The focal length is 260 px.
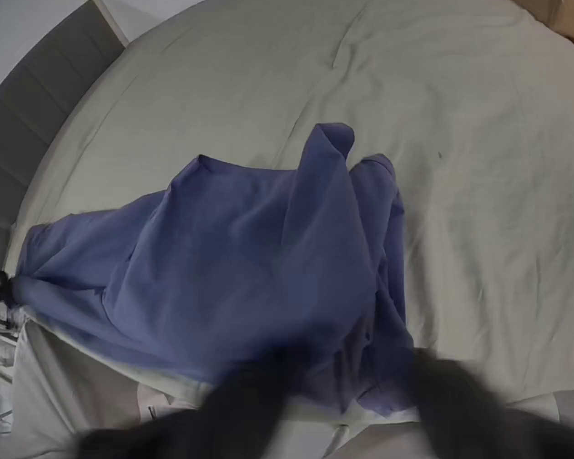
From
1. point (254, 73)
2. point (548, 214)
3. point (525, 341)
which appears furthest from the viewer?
point (254, 73)

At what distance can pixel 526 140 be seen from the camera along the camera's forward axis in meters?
0.155

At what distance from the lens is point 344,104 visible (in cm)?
22.5

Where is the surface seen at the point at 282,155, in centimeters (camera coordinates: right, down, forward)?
(-0.6, -6.3, 21.9)

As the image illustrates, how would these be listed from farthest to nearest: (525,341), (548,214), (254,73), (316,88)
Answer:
(254,73), (316,88), (548,214), (525,341)

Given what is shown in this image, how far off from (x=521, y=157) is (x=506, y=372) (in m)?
0.177

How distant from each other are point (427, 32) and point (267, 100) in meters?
0.246

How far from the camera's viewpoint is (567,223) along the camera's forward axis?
0.386 ft

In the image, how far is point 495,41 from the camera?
8.70 inches

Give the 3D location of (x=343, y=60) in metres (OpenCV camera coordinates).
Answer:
(0.055, -0.199, 0.258)

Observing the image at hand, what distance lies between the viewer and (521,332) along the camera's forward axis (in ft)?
0.355

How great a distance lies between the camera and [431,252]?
14.9cm

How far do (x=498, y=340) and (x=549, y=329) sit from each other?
0.044 metres

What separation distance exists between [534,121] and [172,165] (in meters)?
0.382

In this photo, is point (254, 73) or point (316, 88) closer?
point (316, 88)

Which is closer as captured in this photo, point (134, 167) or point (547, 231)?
point (547, 231)

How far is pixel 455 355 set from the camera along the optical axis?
0.395ft

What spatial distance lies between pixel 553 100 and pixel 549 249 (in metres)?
0.207

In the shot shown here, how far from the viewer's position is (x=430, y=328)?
0.434ft

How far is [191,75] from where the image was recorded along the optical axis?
36.5cm

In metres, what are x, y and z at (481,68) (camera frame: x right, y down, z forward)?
(0.211, -0.198, 0.204)

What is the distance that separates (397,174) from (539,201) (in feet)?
0.401

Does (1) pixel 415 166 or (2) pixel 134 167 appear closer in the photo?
(1) pixel 415 166
